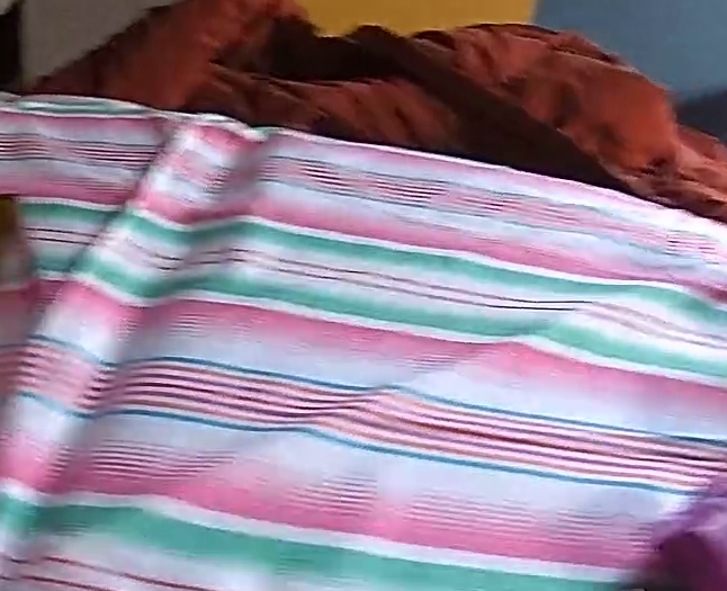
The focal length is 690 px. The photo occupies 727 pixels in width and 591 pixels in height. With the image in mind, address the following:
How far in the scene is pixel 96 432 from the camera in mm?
255

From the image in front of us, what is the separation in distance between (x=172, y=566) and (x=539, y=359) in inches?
7.39

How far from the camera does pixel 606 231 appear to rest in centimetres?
41.1

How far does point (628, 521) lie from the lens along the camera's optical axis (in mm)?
251

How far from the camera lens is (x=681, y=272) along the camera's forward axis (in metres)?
0.389

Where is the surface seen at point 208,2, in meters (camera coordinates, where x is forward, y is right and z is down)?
(0.580, -0.134, -0.270)

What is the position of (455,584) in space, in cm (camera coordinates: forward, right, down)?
(22.1, 3.3, 9.8)

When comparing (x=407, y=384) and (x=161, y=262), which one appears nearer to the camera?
(x=407, y=384)

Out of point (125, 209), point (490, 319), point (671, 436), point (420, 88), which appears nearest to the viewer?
point (671, 436)

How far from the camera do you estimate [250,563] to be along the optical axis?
217 mm

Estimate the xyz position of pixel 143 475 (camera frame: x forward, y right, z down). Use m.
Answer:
(0.237, -0.080, 0.065)

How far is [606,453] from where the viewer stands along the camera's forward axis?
27.7 centimetres

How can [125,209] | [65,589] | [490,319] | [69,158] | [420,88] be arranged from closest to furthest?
[65,589], [490,319], [125,209], [69,158], [420,88]

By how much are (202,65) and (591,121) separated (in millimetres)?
330

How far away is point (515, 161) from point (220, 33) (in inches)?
10.92

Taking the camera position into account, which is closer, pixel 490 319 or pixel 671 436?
pixel 671 436

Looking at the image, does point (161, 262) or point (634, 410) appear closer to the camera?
point (634, 410)

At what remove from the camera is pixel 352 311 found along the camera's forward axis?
0.324 meters

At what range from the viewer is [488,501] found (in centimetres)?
25.1

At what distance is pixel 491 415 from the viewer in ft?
0.929

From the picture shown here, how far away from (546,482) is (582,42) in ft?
1.604

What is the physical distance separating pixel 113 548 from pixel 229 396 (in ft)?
0.266

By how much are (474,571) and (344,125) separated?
1.246 ft
